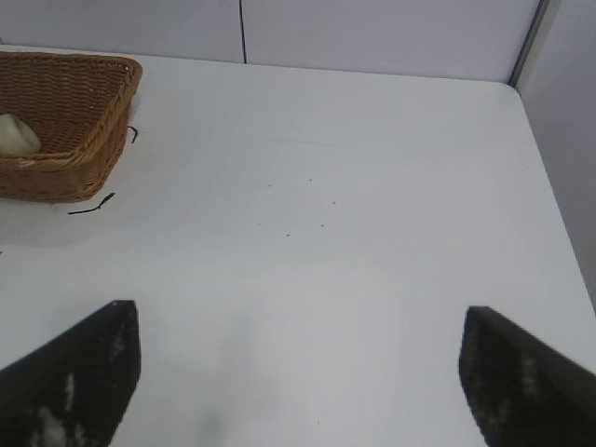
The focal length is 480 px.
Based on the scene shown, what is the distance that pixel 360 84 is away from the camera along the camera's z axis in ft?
2.215

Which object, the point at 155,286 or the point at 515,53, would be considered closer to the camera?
the point at 155,286

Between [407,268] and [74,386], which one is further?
[407,268]

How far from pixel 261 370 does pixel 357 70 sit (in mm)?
475

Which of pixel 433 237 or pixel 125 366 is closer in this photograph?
pixel 125 366

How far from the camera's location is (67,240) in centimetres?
45.6

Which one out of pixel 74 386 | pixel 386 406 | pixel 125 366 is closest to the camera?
pixel 74 386

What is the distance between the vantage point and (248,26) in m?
0.663

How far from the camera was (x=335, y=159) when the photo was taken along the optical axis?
0.554 metres

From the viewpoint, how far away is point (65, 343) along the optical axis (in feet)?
0.307

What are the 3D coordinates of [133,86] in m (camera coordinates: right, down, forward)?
(-0.181, -0.138, 0.521)

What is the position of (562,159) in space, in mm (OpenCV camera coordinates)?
(346, -71, 640)

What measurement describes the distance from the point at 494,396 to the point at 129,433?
0.987ft

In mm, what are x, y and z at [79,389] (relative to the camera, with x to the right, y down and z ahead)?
(-42, 33, 91)

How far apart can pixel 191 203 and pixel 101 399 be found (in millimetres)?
406

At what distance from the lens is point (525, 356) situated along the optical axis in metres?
0.093

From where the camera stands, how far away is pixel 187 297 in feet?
1.357

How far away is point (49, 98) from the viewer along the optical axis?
56.4 cm

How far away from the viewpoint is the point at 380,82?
67.8 cm

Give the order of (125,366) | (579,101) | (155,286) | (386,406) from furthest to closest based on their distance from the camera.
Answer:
(579,101) → (155,286) → (386,406) → (125,366)

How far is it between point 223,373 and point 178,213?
7.20 inches

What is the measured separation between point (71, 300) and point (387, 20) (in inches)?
19.95

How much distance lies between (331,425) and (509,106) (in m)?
0.493
